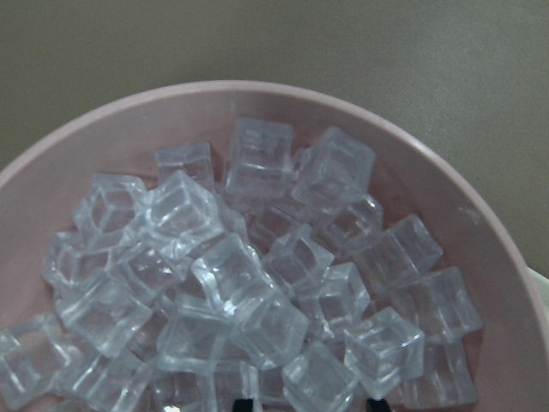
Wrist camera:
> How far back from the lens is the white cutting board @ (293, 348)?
I don't see a white cutting board.
> Can you see the ice? Answer yes or no.
Yes
> How far away from the viewer does pixel (22, 98) sit?
9.1 in
> Would pixel (464, 166) be farther from the viewpoint than pixel (145, 318)? Answer yes or no.
Yes
